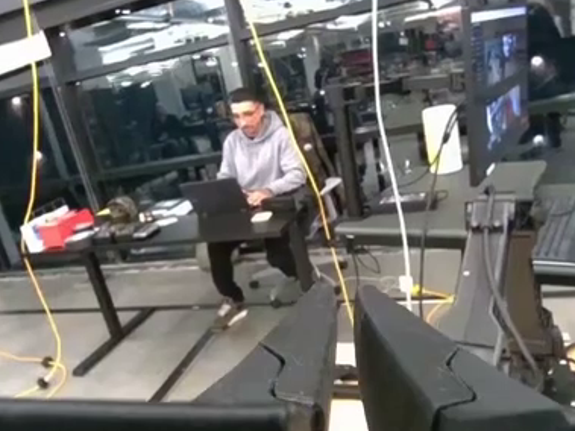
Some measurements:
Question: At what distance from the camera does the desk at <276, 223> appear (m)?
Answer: 2.22 meters

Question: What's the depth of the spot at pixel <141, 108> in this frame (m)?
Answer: 3.77 meters

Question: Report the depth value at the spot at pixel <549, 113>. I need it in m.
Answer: 3.13 meters

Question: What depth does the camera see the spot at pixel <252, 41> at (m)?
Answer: 3.40 meters

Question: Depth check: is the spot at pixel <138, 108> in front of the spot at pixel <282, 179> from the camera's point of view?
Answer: no

